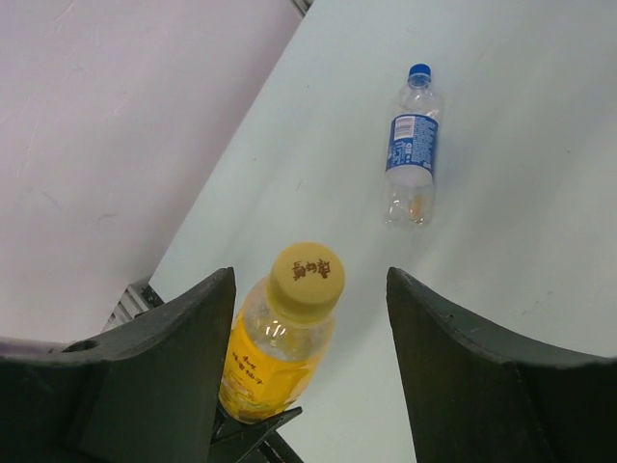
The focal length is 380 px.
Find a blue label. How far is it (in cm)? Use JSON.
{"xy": [412, 130], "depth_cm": 47.3}
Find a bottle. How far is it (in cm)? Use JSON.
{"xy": [283, 323], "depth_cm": 16.3}
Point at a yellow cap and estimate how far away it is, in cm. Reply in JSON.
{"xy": [305, 284], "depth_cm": 14.7}
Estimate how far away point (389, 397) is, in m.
0.429
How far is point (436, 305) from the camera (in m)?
0.102
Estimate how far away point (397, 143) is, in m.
0.476
